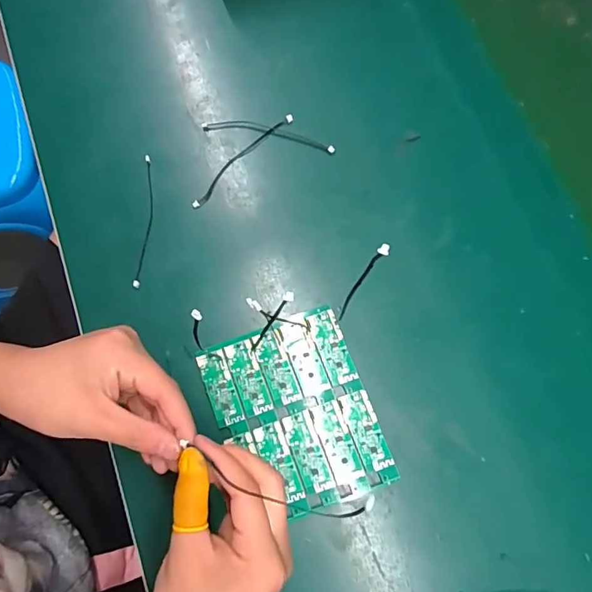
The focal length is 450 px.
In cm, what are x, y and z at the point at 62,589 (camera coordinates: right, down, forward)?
(-19.5, 24.4, 34.8)

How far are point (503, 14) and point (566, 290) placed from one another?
0.30 meters

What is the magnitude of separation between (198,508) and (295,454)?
0.366 feet

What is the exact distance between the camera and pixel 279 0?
483mm

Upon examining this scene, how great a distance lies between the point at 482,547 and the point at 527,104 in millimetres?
395

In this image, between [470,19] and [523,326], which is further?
[470,19]

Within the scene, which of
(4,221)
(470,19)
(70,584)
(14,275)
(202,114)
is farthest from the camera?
(14,275)

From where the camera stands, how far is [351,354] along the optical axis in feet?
1.23

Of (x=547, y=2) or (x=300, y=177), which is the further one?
(x=547, y=2)

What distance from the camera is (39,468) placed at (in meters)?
0.44

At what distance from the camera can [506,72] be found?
47.0 cm

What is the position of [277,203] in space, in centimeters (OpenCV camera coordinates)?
(-2.0, -8.4, 41.6)

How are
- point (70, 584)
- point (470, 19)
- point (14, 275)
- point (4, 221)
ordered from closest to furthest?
point (70, 584) < point (470, 19) < point (4, 221) < point (14, 275)

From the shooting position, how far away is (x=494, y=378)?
1.258ft

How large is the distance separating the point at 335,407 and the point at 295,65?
0.33m

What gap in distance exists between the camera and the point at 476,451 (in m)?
0.37

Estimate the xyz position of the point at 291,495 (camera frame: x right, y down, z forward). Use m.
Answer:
(-0.006, 0.154, 0.344)

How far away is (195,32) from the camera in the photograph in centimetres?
45.6

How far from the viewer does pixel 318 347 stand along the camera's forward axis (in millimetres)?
375

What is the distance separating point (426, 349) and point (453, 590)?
0.18 meters

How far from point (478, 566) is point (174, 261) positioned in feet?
1.11

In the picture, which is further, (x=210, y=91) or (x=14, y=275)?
(x=14, y=275)

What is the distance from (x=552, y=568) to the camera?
0.35 metres
